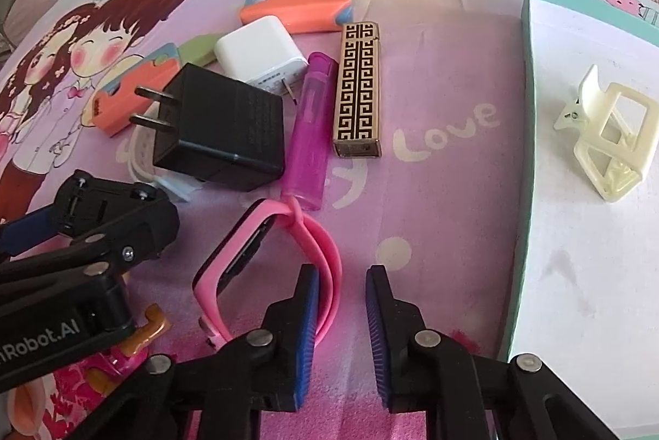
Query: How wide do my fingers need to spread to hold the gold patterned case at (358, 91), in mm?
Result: Looks like 20 millimeters.
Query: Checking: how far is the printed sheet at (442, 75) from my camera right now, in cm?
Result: Around 16.4 centimeters.
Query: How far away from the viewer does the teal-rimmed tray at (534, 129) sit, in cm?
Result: 10.9 centimeters or so.
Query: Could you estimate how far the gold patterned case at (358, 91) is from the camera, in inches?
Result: I'd estimate 5.9 inches.
